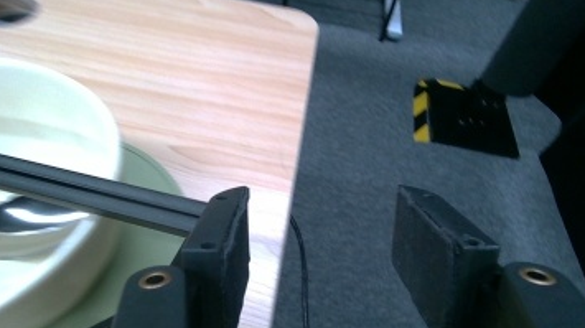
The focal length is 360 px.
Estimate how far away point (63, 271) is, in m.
0.115
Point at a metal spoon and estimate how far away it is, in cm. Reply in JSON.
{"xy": [23, 224], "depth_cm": 14.9}
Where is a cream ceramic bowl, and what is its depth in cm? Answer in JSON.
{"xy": [20, 112], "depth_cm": 16.3}
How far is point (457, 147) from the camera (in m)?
1.193
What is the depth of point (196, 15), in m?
0.313
